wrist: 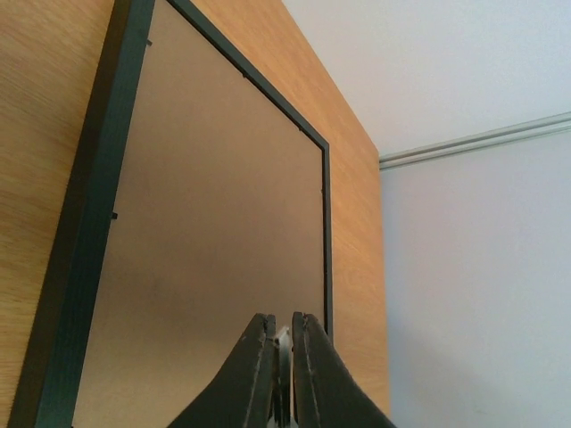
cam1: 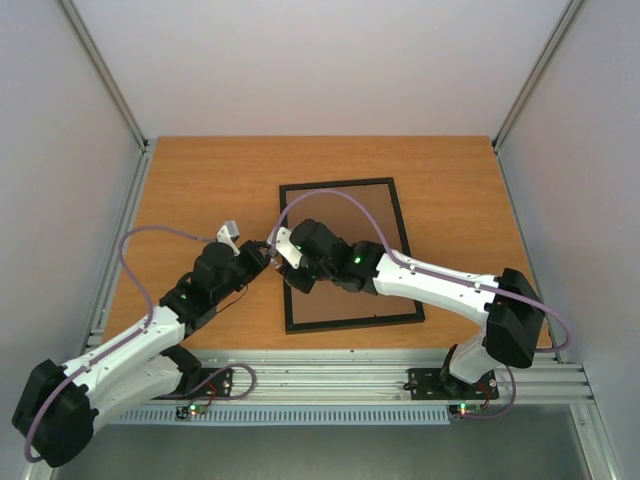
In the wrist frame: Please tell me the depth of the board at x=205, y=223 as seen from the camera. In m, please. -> 0.29
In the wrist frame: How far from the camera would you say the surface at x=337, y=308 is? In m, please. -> 0.53
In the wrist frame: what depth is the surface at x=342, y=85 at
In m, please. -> 0.69
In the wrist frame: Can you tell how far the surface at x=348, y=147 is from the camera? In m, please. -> 0.69
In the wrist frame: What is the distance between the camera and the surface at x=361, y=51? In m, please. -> 0.61
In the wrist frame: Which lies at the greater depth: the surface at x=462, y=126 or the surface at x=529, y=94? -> surface at x=462, y=126
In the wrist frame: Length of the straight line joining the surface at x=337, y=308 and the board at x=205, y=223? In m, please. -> 0.31
